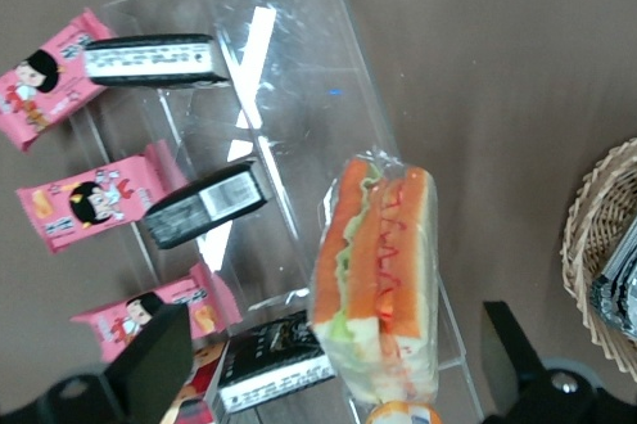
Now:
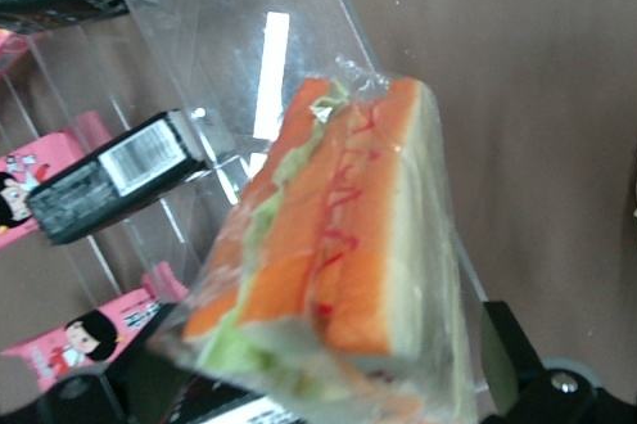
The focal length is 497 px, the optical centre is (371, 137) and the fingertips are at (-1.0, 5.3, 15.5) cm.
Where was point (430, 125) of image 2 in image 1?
[432, 203]
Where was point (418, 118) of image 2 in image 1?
[426, 203]
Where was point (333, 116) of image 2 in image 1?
[372, 191]
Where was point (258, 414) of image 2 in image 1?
[303, 371]
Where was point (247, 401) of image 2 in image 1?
[305, 359]
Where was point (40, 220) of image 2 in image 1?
[152, 231]
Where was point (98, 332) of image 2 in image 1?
[151, 309]
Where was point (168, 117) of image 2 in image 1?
[251, 170]
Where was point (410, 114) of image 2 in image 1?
[422, 200]
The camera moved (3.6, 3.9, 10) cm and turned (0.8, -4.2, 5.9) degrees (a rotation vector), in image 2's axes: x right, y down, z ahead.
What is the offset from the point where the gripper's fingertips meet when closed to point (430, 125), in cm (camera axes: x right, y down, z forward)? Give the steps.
Same point in image 1: (432, 203)
Lens distortion: small
Without the rotation = (432, 203) rotated by (-0.8, 4.2, -5.9) degrees = (476, 202)
Shift in y = 202 - 125 = 77 px
Pixels from centre = 202 - 137 = 65 px
Depth = (focal length * move down - pixels from centre * move ahead) / shift = (497 * 3.9 - 65 * 10) / 77 = (1938.3 - 650) / 77 = 1288.3 / 77 = 16.7 cm
Right of the camera = (x - centre x) * depth / focal length = (430 - 371) * 16.7 / 497 = 2.0 cm
Down from the camera = (y - centre y) * depth / focal length = (125 - 137) * 16.7 / 497 = -0.4 cm
From the fingertips = (right, down, depth) - fingertips = (2.0, -0.4, 16.7) - (-1.0, 5.3, 15.5) = (3.0, -5.7, 1.2) cm
Between the fingers? no
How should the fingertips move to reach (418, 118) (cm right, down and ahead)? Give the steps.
Same point in image 1: (426, 203)
Lens distortion: small
Without the rotation = (426, 203) rotated by (-0.8, 4.2, -5.9) degrees = (470, 203)
Shift in y = 203 - 118 = 85 px
Pixels from centre = 203 - 137 = 66 px
Depth = (focal length * move down - pixels from centre * move ahead) / shift = (497 * 3.9 - 66 * 10) / 85 = (1938.3 - 660) / 85 = 1278.3 / 85 = 15.0 cm
Right of the camera = (x - centre x) * depth / focal length = (418 - 371) * 15.0 / 497 = 1.4 cm
Down from the camera = (y - centre y) * depth / focal length = (118 - 137) * 15.0 / 497 = -0.6 cm
From the fingertips = (right, down, depth) - fingertips = (1.4, -0.6, 15.0) - (-1.0, 5.3, 15.5) = (2.4, -5.9, -0.5) cm
Between the fingers? no
